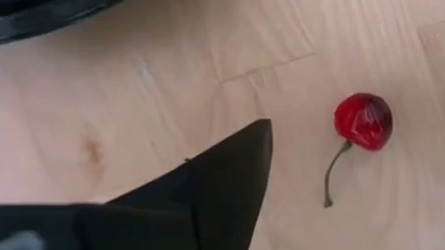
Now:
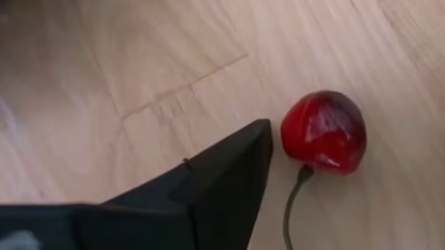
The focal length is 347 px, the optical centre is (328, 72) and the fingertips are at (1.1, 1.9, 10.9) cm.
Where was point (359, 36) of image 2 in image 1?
[398, 53]
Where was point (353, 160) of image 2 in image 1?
[380, 143]
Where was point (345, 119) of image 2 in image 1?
[381, 116]
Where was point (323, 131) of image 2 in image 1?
[365, 122]
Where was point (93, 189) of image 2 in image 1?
[197, 127]
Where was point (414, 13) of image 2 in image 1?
[442, 43]
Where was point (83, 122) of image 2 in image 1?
[194, 80]
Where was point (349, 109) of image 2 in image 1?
[384, 108]
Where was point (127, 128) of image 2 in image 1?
[224, 90]
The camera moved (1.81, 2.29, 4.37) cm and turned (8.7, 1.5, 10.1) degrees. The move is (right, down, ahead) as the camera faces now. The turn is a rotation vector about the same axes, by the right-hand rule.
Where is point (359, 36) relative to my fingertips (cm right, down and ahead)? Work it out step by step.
Match in image 1: (398, 53)
Lens distortion: small
With the camera's turn undone = (398, 53) rotated by (-8.7, -1.5, -10.1) degrees = (389, 94)
Shift in y = 94 - 36 = 58 px
Pixels from centre = 94 - 72 = 22 px
Depth = (focal length * move down - pixels from centre * move ahead) / shift = (347 * 2.29 - 22 * 4.37) / 58 = (794.63 - 96.14) / 58 = 698.49 / 58 = 12.0 cm
Right of the camera = (x - centre x) * depth / focal length = (359 - 328) * 12.0 / 347 = 1.1 cm
Down from the camera = (y - centre y) * depth / focal length = (36 - 72) * 12.0 / 347 = -1.2 cm
From the fingertips = (right, down, depth) - fingertips = (1.1, -1.2, 12.0) - (1.1, 1.9, 10.9) = (0.0, -3.1, 1.1) cm
Would the fingertips close on that exact spot? no
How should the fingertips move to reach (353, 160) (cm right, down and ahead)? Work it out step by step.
Match in image 1: (380, 143)
Lens distortion: small
With the camera's turn undone = (380, 143) rotated by (-8.7, -1.5, -10.1) degrees = (390, 189)
Shift in x = 390 - 353 = 37 px
Pixels from centre = 390 - 328 = 62 px
Depth = (focal length * move right - pixels from centre * move ahead) / shift = (347 * 1.81 - 62 * 4.37) / 37 = (628.07 - 270.94) / 37 = 357.13 / 37 = 9.7 cm
Right of the camera = (x - centre x) * depth / focal length = (353 - 328) * 9.7 / 347 = 0.7 cm
Down from the camera = (y - centre y) * depth / focal length = (160 - 72) * 9.7 / 347 = 2.5 cm
From the fingertips = (right, down, depth) - fingertips = (0.7, 2.5, 9.7) - (1.1, 1.9, 10.9) = (-0.4, 0.6, -1.2) cm
Would the fingertips close on that exact spot? yes
